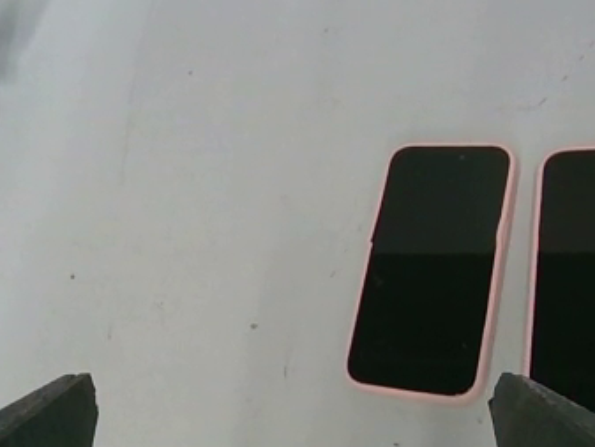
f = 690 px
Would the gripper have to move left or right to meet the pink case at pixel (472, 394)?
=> Right
